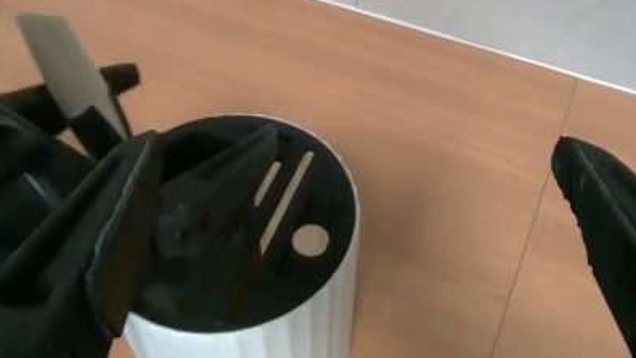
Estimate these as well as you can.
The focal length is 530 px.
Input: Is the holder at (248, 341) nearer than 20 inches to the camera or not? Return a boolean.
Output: true
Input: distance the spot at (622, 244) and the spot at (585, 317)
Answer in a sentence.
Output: The distance of the spot at (622, 244) from the spot at (585, 317) is about 16.1 inches.
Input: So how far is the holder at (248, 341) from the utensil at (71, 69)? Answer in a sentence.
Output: The estimated distance from the utensil at (71, 69) to the holder at (248, 341) is 6.3 inches.
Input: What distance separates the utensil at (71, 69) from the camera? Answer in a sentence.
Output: The range from the camera to the utensil at (71, 69) is 9.9 inches.
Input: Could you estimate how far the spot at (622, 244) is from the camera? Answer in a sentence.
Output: The estimated depth of the spot at (622, 244) from the camera is 3.8 inches.
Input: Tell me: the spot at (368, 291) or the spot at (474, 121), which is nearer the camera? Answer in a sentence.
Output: Looking at the spot at (368, 291) and the spot at (474, 121), what sits nearer the lens is the spot at (368, 291).
